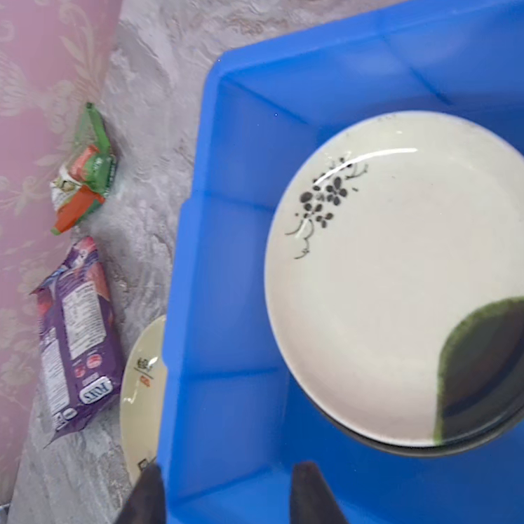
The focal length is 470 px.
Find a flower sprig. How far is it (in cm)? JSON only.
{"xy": [325, 194], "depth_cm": 27.9}
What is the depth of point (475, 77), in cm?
21.9
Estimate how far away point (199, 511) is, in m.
0.250
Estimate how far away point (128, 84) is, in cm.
51.6
